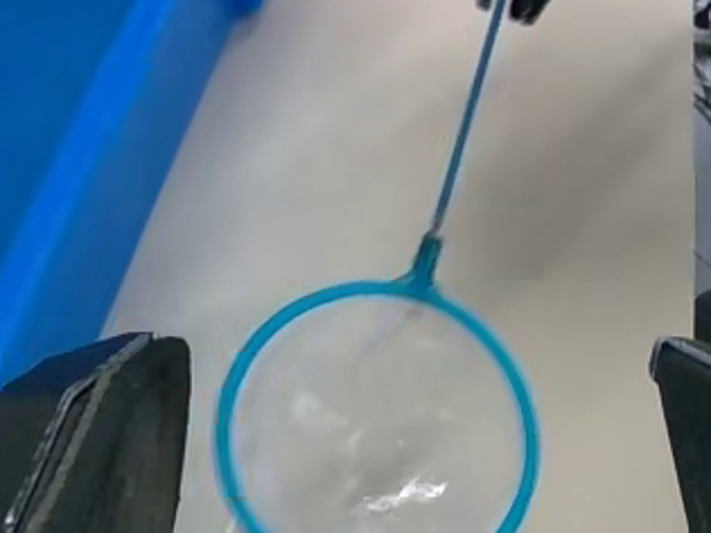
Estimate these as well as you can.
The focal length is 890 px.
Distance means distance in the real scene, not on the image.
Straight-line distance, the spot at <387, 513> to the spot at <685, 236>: 0.150 m.
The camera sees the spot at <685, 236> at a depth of 0.309 m.
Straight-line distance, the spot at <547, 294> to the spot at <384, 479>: 0.087 m.
